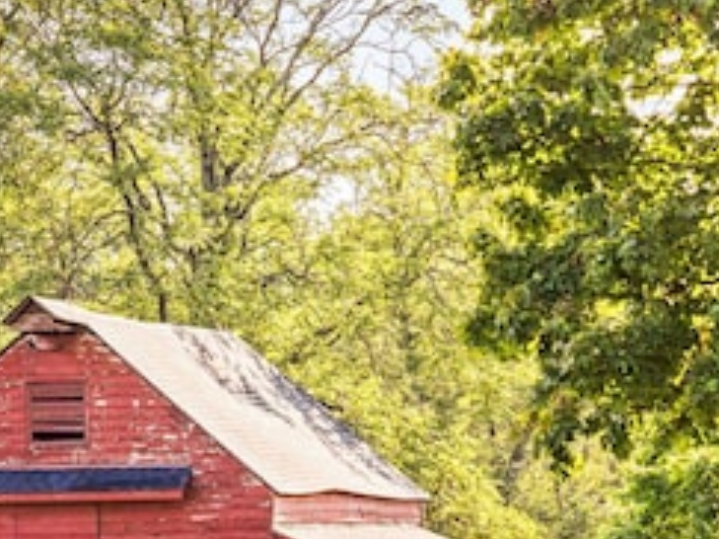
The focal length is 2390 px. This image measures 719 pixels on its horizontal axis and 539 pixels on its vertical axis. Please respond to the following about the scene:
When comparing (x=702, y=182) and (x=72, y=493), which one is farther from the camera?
(x=72, y=493)

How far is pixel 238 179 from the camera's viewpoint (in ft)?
159

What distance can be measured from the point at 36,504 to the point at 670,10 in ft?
69.6

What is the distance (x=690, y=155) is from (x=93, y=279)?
30384 mm

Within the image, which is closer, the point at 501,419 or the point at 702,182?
the point at 702,182

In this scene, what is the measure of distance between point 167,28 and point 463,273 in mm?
7659

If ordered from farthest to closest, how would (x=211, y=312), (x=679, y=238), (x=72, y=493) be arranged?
(x=211, y=312)
(x=72, y=493)
(x=679, y=238)

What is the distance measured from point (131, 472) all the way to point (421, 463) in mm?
12084

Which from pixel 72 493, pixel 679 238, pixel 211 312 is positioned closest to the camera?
pixel 679 238

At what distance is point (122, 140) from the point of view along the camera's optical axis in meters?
46.6

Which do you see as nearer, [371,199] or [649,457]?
[649,457]

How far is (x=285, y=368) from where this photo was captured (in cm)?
4587

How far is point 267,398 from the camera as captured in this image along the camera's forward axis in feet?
131

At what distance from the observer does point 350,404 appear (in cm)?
4550

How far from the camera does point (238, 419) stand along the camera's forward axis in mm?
36910

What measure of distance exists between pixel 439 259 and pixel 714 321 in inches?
1219

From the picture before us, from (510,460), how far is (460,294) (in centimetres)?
650

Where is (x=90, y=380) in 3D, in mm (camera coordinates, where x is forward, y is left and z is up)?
(35589, 3997, -1652)

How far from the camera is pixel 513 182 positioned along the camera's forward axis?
58.8 feet

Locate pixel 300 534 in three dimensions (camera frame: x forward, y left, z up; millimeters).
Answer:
(34785, 867, -3869)

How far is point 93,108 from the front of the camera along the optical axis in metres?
46.6

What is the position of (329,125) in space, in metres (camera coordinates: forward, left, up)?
(48.31, 0.59, 2.88)

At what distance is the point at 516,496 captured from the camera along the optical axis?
172ft
